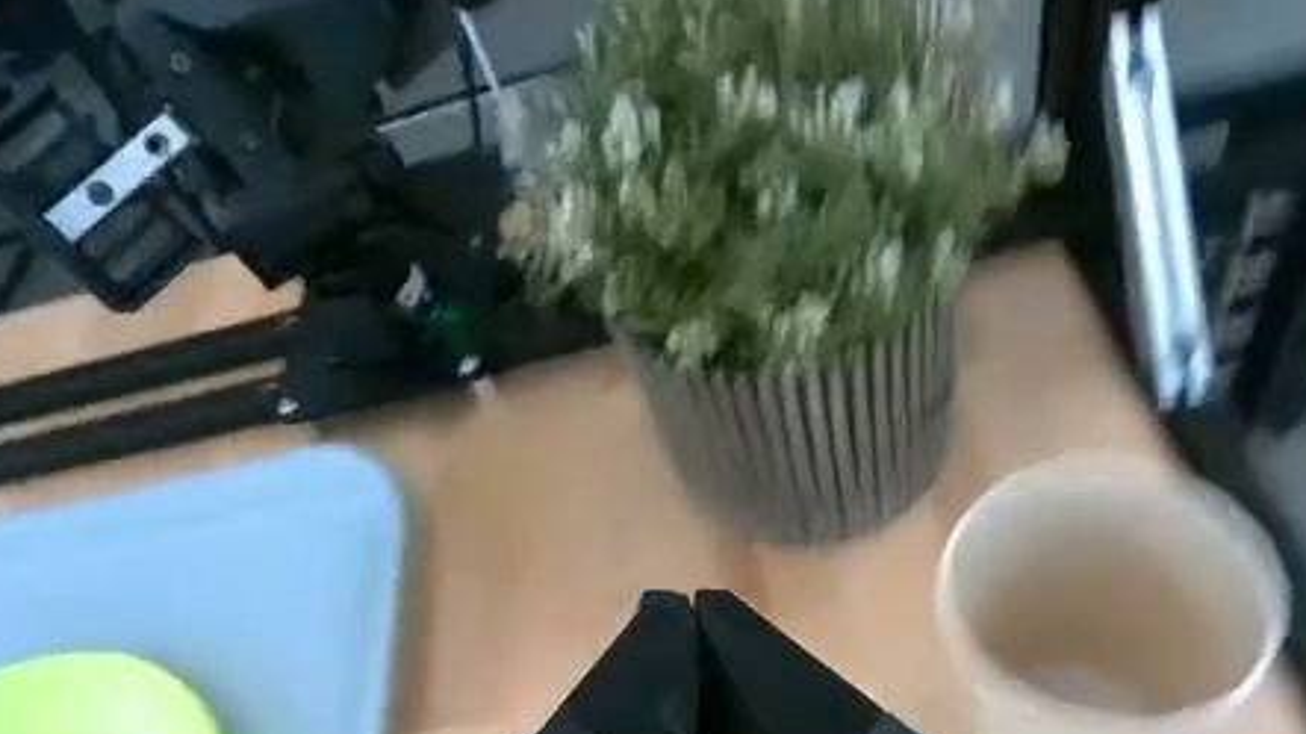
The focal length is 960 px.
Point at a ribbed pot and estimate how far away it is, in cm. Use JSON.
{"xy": [806, 449], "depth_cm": 33.9}
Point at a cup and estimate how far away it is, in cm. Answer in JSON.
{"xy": [1112, 579], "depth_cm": 30.8}
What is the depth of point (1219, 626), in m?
0.28
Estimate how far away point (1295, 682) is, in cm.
32.3
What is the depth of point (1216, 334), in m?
0.53
